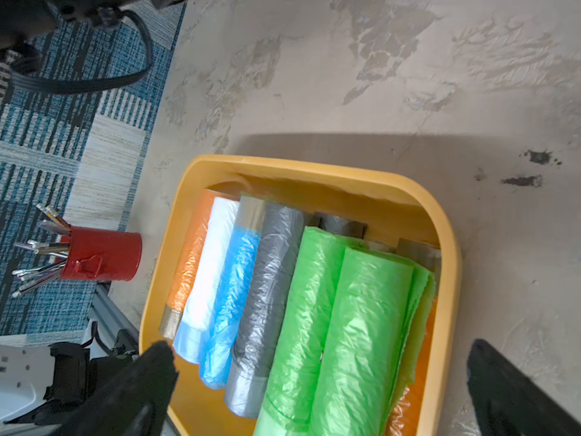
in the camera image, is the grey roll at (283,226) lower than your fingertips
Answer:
no
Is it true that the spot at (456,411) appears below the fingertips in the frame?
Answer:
yes
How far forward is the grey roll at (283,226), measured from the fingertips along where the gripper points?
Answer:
13.8 centimeters
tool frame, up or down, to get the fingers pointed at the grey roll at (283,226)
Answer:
down
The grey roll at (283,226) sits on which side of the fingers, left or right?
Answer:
left
